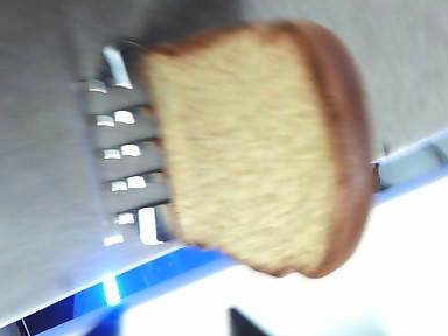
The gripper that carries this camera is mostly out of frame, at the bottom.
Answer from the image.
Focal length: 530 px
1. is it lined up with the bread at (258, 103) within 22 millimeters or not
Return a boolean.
false
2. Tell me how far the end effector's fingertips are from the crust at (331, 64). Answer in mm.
102 millimeters
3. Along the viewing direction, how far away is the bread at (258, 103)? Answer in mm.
207 millimeters
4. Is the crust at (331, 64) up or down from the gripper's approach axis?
up
